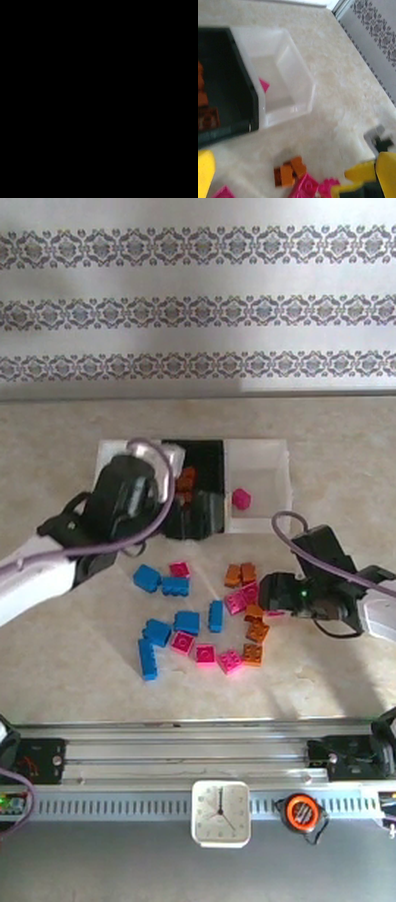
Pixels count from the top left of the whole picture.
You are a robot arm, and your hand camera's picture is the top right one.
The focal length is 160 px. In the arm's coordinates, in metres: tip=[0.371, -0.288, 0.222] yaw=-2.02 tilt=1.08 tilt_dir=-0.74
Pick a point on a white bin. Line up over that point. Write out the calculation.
White bin: pixel (293, 82)
Where the gripper would land: (233, 183)
Gap right in the picture ≈ 0.082 m
Gap up in the picture ≈ 0.198 m
Picture right, in the arm's axes = (cos(yaw), sin(yaw)) = (cos(-2.02), sin(-2.02)) = (-0.434, -0.901)
Picture up, in the arm's axes = (-sin(yaw), cos(yaw)) = (0.901, -0.434)
Move = gap right × picture right + gap up × picture up = 0.082 × (-0.434, -0.901) + 0.198 × (0.901, -0.434) = (0.143, -0.160) m
Goal = tip + move = (0.371, -0.288) + (0.143, -0.160) = (0.514, -0.448) m
Length of the move = √(0.143² + (-0.160)²) = 0.215 m
Lined up before the move (within 0.02 m)? 0.215 ≥ 0.02, so no
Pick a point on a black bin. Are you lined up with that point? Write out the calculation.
Black bin: pixel (244, 107)
Where the gripper would land: (233, 183)
Gap right in the picture ≈ -0.010 m, ignoring height (the point only appears right of the landing spot because of the viewpoint)
Gap up in the picture ≈ 0.114 m
Picture right, in the arm's axes = (cos(yaw), sin(yaw)) = (cos(-2.02), sin(-2.02)) = (-0.434, -0.901)
Picture up, in the arm's axes = (-sin(yaw), cos(yaw)) = (0.901, -0.434)
Move = gap right × picture right + gap up × picture up = -0.010 × (-0.434, -0.901) + 0.114 × (0.901, -0.434) = (0.107, -0.040) m
Goal = tip + move = (0.371, -0.288) + (0.107, -0.040) = (0.478, -0.328) m
Length of the move = √(0.107² + (-0.040)²) = 0.114 m
Lined up (within 0.02 m)? 0.114 ≥ 0.02, so no
